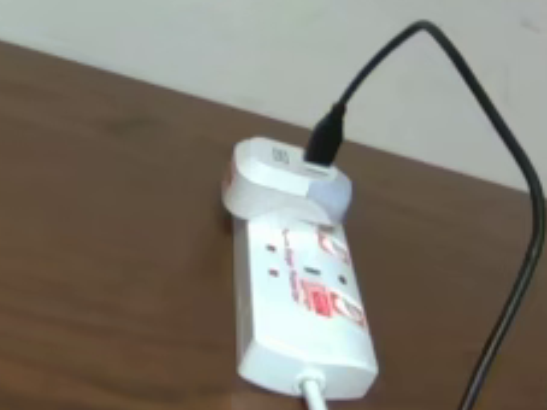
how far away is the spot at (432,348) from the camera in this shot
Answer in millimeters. Roughly 443 millimetres from the viewpoint.
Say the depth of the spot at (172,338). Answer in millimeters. It's about 367 millimetres away.
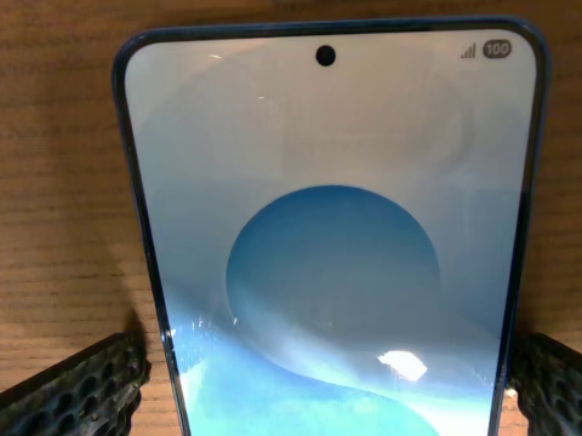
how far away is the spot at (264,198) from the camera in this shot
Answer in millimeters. Roughly 73 millimetres from the viewpoint.
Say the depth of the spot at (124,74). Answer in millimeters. It's about 74 millimetres away.
